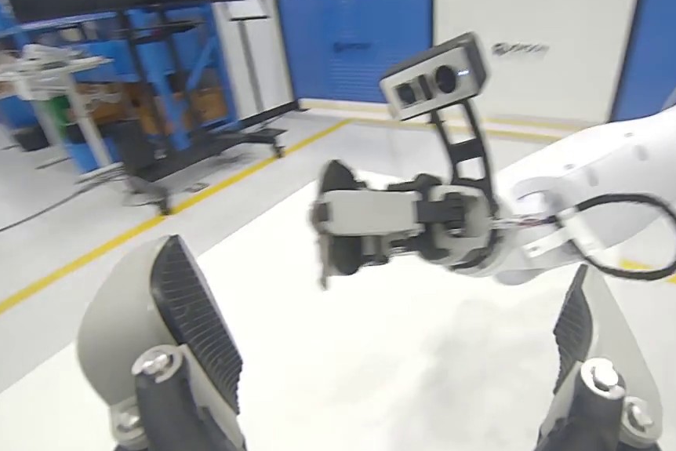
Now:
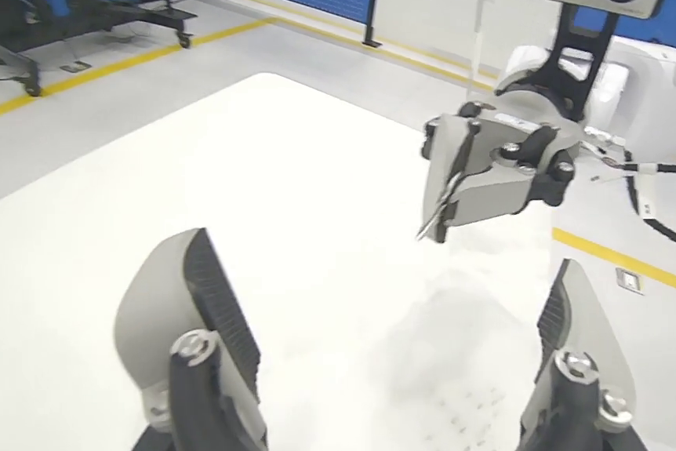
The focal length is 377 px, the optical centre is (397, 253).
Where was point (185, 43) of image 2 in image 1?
[279, 154]
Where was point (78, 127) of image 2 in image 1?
[199, 235]
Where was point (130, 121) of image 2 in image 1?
[239, 224]
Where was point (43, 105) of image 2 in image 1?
[173, 220]
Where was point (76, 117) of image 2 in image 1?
[198, 227]
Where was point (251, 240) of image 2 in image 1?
[325, 307]
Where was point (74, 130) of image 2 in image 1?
[197, 237]
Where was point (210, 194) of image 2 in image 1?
[292, 272]
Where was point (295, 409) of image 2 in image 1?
[362, 450]
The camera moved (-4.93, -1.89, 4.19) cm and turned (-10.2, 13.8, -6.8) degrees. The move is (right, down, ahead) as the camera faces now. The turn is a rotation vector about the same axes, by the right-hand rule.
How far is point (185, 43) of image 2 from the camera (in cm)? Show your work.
Same point in image 1: (279, 154)
Lens distortion: too large to triangulate
Depth by eye ≈ 245.5 cm
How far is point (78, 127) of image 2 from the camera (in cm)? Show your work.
Same point in image 1: (199, 235)
Lens distortion: too large to triangulate
Depth by eye ≈ 162.4 cm
